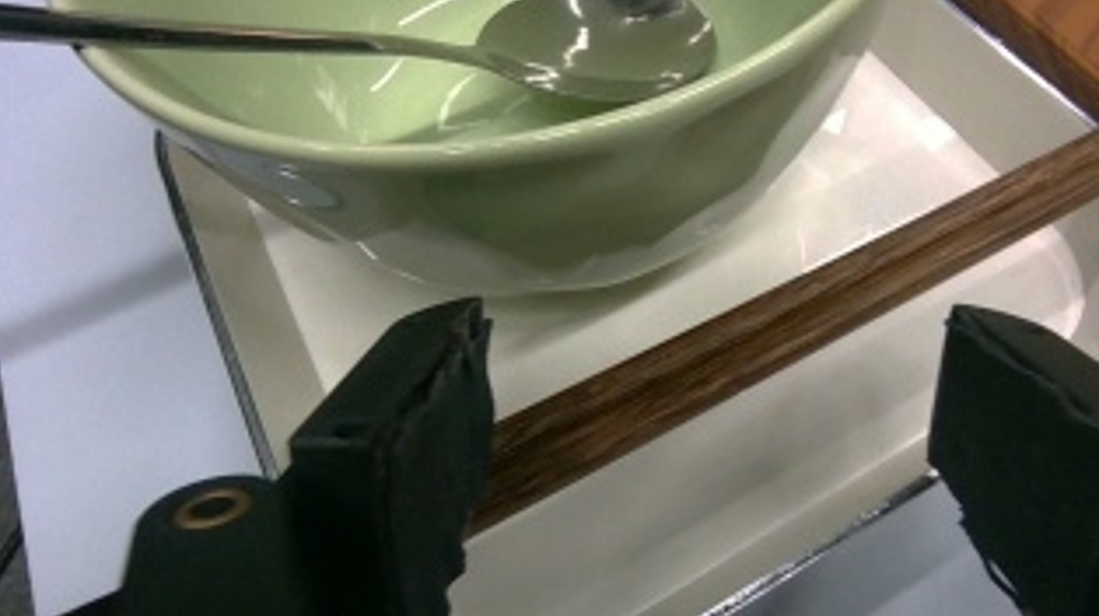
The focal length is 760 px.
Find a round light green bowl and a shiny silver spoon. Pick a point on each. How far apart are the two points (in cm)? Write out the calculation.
Round light green bowl: pixel (505, 190), depth ≈ 8.1 cm
Shiny silver spoon: pixel (603, 40), depth ≈ 13.6 cm
Difference in the image plane ≈ 3.8 cm
Depth difference = 13.6 - 8.1 = 5.5 cm
Distance = √(difference in the image plane² + depth difference²) = √(3.8² + 5.5²) = 6.7 cm
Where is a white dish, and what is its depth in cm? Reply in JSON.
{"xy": [631, 561], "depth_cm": 12.0}
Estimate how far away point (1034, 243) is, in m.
0.144
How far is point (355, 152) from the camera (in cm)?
7.5
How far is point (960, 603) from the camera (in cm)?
11.7
